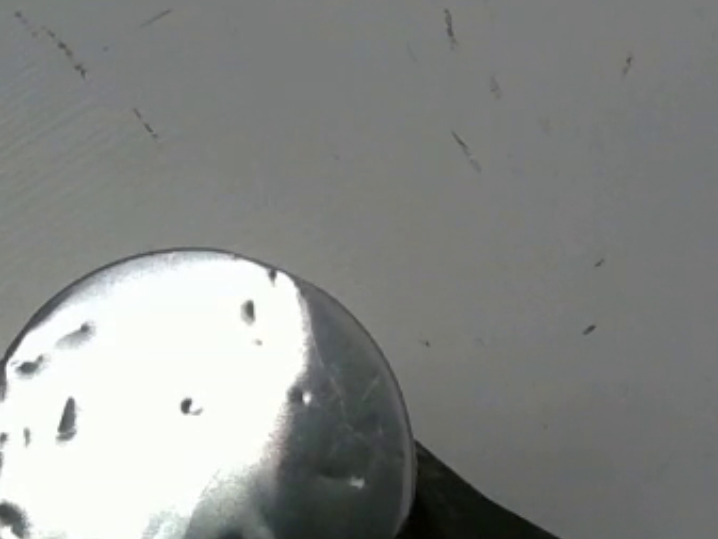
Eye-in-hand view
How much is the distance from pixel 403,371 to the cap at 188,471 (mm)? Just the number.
168
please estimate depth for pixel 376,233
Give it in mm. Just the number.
273
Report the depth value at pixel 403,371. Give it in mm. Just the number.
262
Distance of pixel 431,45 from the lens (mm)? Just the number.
294
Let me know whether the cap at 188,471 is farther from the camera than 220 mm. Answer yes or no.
No.
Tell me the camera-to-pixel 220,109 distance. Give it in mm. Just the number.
276
